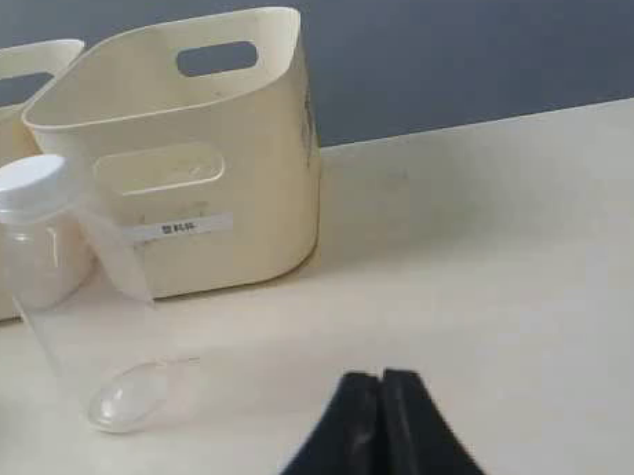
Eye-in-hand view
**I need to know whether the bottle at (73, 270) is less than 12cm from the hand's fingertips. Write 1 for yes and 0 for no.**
0

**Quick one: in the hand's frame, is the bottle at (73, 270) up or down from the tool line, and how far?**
6.1cm down

